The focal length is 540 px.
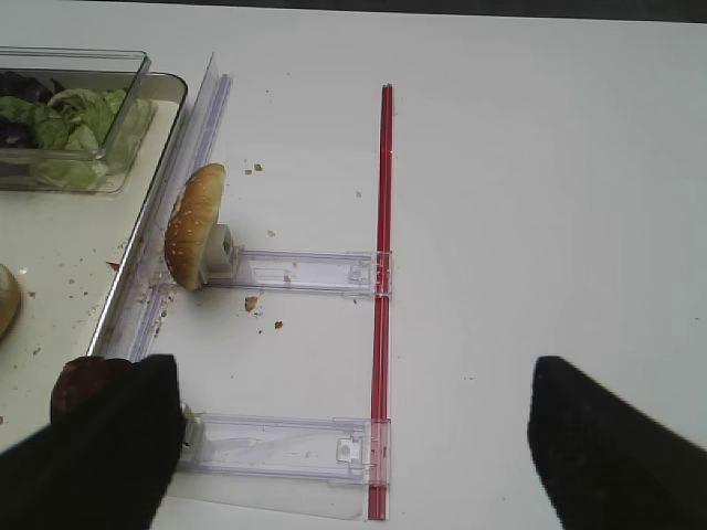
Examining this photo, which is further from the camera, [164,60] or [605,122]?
[164,60]

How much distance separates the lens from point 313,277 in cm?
40.7

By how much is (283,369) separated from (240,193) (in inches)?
6.56

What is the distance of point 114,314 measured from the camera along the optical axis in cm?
38.2

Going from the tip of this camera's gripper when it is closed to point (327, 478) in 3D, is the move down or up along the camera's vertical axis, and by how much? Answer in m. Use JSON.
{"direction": "down", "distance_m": 0.104}

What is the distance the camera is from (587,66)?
0.571m

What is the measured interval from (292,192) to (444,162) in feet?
0.456

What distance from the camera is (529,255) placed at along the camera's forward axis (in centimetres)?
42.3

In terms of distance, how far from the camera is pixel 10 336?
0.372 meters

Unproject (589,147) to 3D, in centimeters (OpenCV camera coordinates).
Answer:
(21.3, -9.3, 49.7)

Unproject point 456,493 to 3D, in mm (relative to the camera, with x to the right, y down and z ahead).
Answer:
(59, 144, 319)

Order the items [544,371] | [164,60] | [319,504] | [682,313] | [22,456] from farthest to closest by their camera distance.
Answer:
1. [164,60]
2. [682,313]
3. [319,504]
4. [544,371]
5. [22,456]

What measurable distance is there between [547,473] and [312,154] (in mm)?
407

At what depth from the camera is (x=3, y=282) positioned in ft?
1.236

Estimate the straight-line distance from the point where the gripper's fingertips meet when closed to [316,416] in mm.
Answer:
238

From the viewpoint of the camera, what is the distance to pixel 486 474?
0.325m

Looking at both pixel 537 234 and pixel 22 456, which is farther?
pixel 537 234

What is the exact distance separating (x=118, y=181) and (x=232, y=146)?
101 mm

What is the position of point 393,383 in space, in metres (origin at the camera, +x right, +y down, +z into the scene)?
(0.025, 0.090, 0.358)

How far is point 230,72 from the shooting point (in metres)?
0.558

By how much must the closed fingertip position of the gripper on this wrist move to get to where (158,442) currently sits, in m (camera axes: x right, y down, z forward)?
(-0.039, 0.005, -0.013)

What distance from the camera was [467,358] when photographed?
37.0cm

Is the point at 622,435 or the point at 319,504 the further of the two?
the point at 319,504

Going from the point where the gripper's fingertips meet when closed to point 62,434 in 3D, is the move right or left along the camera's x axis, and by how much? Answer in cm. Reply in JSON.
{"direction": "left", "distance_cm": 4.5}

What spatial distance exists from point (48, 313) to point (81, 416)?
34.2cm

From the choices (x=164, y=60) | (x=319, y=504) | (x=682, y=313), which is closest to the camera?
(x=319, y=504)

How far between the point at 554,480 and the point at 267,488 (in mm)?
249
